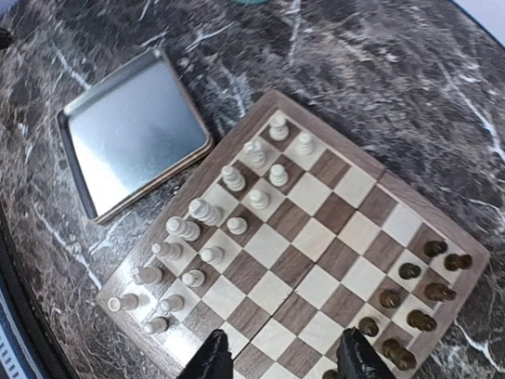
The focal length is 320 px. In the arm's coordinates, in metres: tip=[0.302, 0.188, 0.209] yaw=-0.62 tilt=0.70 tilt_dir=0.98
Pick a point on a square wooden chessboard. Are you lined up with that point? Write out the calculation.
Square wooden chessboard: pixel (316, 256)
Where the gripper would land if lowered vertically: (291, 293)
Gap right in the image ≈ 0.023 m
Gap up in the image ≈ 0.032 m
Image right, in the arm's axes = (cos(yaw), sin(yaw)) = (cos(-0.62), sin(-0.62)) = (0.814, -0.581)
Image up, in the arm's axes = (-sin(yaw), cos(yaw)) = (0.581, 0.814)
Move = gap right * image right + gap up * image up = 0.023 * (0.814, -0.581) + 0.032 * (0.581, 0.814) = (0.037, 0.013) m
Goal = tip + move = (0.302, 0.188) + (0.037, 0.013) = (0.339, 0.201) m
Distance to move = sqrt(0.037^2 + 0.013^2) = 0.039 m
Lined up (within 0.02 m)? 0.039 >= 0.02, so no
